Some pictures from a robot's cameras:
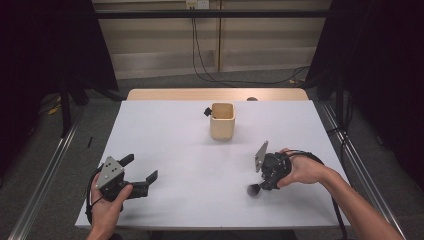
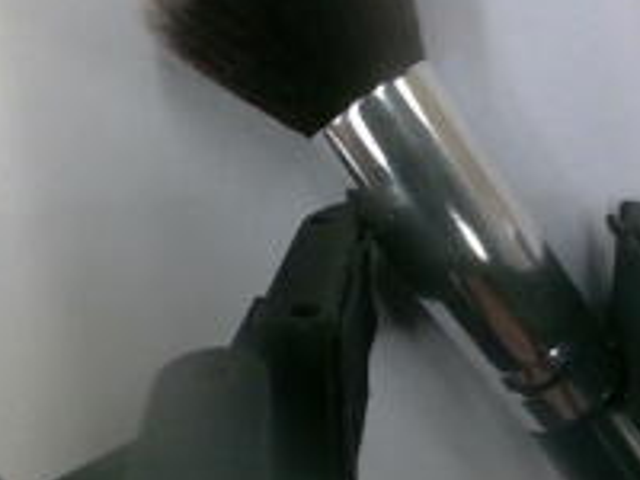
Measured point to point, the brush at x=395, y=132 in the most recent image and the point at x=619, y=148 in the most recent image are 0.04 m apart.
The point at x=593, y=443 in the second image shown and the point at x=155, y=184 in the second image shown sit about 0.07 m from each other.
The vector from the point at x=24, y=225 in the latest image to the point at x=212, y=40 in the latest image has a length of 0.05 m.
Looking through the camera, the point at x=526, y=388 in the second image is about 0.08 m away.
